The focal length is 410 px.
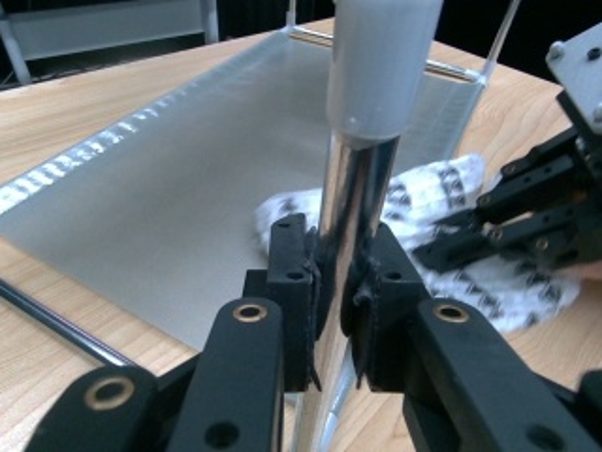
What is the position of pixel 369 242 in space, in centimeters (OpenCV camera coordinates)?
(1.4, 0.3, 8.3)

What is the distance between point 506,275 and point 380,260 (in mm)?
181

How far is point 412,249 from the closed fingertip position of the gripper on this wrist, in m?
0.140

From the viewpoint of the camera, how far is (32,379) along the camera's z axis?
19.0cm

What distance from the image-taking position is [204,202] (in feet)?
0.962

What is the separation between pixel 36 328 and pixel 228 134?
21.8 centimetres

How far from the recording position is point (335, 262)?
3.32 inches

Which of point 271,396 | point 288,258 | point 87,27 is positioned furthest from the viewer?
point 87,27

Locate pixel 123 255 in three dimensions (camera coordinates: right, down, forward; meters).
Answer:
(-0.111, 0.018, 0.251)

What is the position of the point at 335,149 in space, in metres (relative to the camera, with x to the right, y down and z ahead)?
(0.006, -0.013, 0.072)

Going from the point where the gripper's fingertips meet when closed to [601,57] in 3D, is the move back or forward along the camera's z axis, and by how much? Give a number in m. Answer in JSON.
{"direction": "forward", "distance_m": 0.038}

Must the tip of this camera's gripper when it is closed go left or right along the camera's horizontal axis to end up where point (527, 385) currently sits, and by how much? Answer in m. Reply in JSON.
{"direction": "right", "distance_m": 0.025}

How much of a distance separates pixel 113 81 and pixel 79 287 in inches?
10.95

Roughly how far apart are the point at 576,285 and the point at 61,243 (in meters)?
0.308

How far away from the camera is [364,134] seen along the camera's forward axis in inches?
2.64

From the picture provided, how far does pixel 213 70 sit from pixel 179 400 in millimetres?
448

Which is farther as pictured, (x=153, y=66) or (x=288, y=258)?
(x=153, y=66)

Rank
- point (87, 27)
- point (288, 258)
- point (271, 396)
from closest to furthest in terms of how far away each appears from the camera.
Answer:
1. point (271, 396)
2. point (288, 258)
3. point (87, 27)

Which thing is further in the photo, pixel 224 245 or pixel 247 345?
pixel 224 245

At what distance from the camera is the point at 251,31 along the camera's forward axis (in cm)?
228.3

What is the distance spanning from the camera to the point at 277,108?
1.326 ft

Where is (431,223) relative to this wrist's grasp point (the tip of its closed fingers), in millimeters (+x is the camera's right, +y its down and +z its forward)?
(72, -9, 131)

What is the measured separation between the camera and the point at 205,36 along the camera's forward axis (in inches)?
68.23

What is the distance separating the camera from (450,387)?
0.059 metres

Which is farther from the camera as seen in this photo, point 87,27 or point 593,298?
point 87,27

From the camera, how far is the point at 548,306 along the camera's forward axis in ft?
0.756
